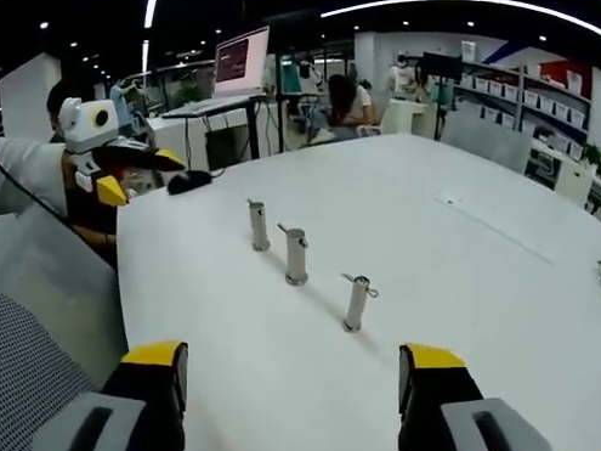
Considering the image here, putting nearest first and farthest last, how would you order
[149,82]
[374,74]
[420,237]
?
1. [420,237]
2. [149,82]
3. [374,74]

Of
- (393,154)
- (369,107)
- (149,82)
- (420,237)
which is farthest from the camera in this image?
(149,82)

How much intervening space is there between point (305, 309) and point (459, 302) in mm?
183

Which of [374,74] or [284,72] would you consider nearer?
[284,72]

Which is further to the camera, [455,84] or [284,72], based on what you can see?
[455,84]

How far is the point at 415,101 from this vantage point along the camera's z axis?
3.776m

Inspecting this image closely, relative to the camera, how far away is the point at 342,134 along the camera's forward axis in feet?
7.016

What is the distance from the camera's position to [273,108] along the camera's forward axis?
2146mm

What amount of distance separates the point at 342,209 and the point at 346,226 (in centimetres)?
5.6

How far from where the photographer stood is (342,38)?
485.1 centimetres

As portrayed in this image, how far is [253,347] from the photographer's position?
217mm

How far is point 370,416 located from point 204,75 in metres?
5.688

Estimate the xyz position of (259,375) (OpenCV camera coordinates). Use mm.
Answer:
(-34, 128, 192)

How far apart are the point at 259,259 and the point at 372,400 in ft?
0.722

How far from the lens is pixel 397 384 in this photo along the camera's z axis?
0.178 meters

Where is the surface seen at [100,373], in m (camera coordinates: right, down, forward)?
(-0.199, 0.149, 0.166)

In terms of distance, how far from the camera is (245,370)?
19.5 centimetres

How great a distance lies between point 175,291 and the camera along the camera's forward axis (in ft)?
0.905

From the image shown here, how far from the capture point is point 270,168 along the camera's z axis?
0.639 meters

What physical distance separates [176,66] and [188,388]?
19.170ft

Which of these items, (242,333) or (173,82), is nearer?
(242,333)

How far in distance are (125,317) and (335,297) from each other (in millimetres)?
245

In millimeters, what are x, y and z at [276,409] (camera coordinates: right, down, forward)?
(-17, 144, 164)
